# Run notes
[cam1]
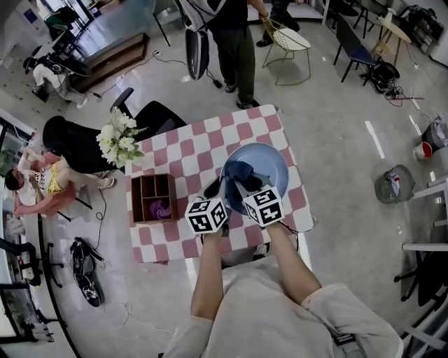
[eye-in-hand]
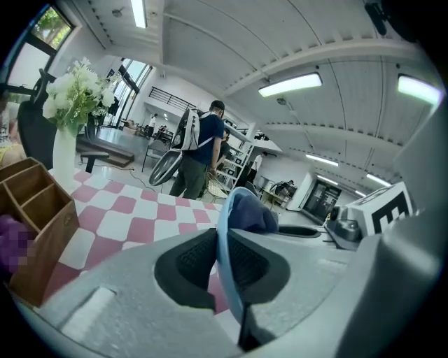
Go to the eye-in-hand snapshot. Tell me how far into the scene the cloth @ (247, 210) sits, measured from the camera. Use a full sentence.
The range from the camera to the cloth @ (247, 210) is 0.4 feet.
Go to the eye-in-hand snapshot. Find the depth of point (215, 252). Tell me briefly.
In camera coordinates, point (215, 252) has a depth of 0.3 feet.
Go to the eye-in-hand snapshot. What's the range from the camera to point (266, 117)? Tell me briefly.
Point (266, 117) appears at a camera distance of 10.2 feet.
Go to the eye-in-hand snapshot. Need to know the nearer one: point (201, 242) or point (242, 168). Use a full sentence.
Measured from the camera, the closer of point (201, 242) and point (242, 168) is point (201, 242).
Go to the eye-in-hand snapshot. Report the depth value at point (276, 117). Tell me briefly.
The depth of point (276, 117) is 9.2 feet.
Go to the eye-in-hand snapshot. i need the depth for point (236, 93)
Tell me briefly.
The image puts point (236, 93) at a depth of 8.0 feet.
